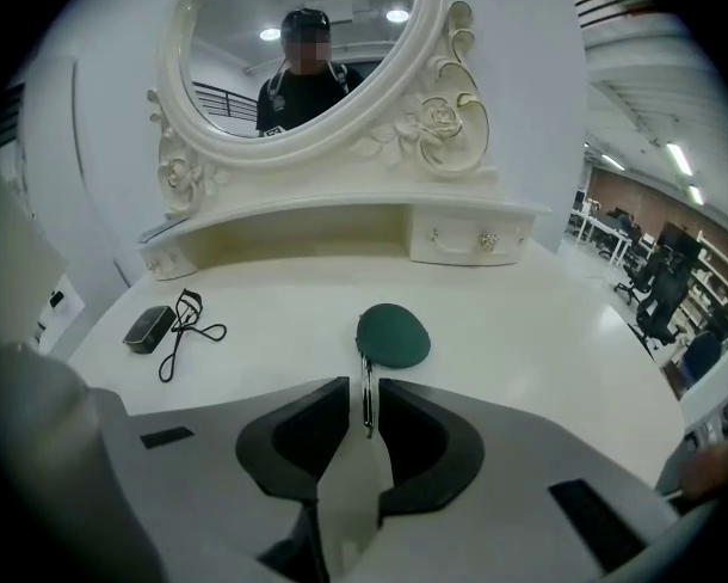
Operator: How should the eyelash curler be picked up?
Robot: Gently, by its looped handles.
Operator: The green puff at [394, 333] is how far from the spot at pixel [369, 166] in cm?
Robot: 26.2 cm
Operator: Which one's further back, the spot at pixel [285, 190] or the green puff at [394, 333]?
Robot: the spot at pixel [285, 190]
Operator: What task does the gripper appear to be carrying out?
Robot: The gripper appears to be reaching for a slender item on the tabletop.
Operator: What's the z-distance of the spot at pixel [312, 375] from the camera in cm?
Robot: 12.0 cm
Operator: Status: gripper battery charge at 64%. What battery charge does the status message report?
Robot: The reported battery charge is 64%.
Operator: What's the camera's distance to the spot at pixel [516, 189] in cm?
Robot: 24.4 cm
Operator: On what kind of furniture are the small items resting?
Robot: A white vanity table.
